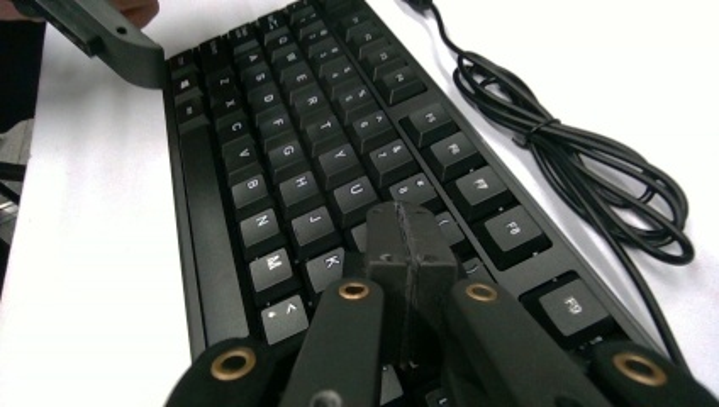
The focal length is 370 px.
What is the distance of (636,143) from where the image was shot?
0.15 meters

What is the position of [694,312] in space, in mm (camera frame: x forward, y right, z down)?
(115, 105, 34)

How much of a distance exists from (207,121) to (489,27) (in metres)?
0.16

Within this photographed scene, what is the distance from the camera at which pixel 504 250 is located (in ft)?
0.38

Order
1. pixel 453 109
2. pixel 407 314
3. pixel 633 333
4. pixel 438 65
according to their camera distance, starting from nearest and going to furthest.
pixel 407 314
pixel 633 333
pixel 453 109
pixel 438 65

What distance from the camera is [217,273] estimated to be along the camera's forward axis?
135mm

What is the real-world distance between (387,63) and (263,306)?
0.12 m

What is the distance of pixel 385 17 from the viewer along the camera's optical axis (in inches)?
9.20

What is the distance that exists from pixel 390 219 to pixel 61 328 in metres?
0.16

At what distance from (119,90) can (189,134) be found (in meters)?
0.10

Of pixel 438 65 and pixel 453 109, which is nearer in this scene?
pixel 453 109

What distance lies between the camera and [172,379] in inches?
5.23

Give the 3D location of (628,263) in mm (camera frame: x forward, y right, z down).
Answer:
(121, 89, 20)

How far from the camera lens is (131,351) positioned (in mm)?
142

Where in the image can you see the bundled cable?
(585, 160)

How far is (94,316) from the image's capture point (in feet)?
0.50

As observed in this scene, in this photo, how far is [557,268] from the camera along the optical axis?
112 millimetres

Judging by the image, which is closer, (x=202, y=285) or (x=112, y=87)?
(x=202, y=285)
